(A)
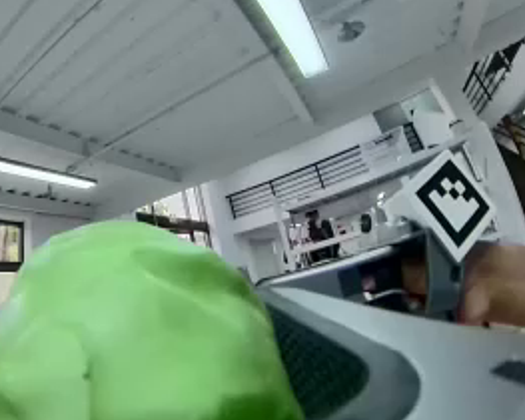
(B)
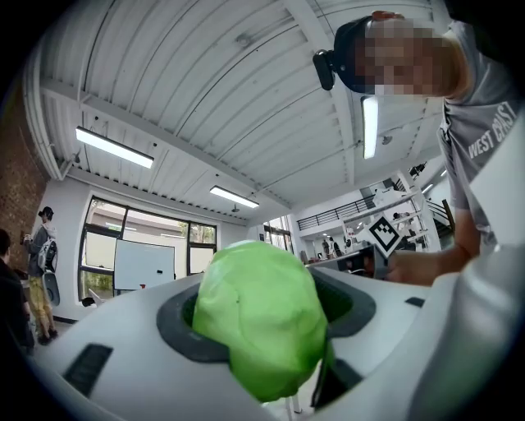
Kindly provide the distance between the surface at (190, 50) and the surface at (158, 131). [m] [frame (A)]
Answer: 1.21m.
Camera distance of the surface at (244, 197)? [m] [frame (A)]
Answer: 8.94m.
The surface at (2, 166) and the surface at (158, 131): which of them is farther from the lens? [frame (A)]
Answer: The surface at (158, 131).
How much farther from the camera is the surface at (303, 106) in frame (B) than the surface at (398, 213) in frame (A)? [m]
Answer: 1.00m.
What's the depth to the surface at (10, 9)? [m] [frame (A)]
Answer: 1.03m.
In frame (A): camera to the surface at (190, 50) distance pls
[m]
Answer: 2.01m.
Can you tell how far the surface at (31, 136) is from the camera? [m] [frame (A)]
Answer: 1.99m.
